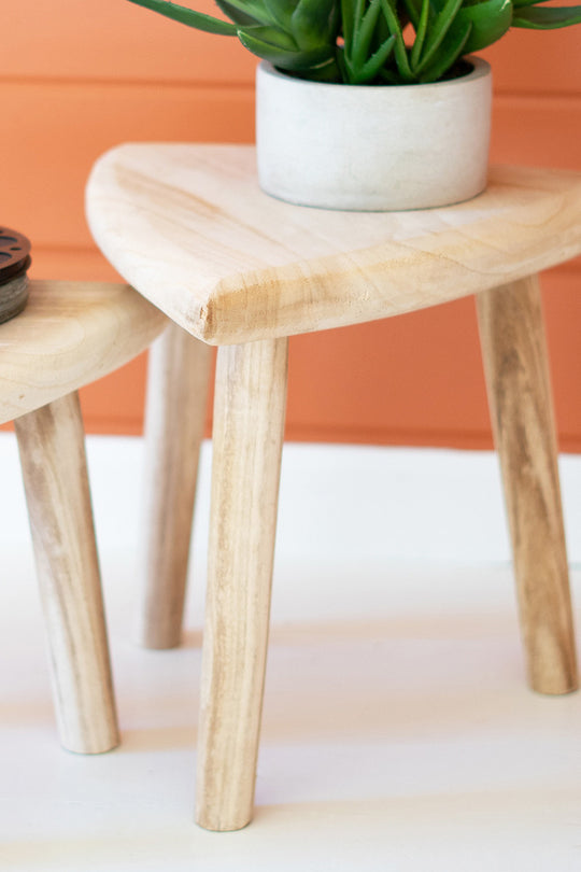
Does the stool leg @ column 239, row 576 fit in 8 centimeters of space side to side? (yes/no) yes
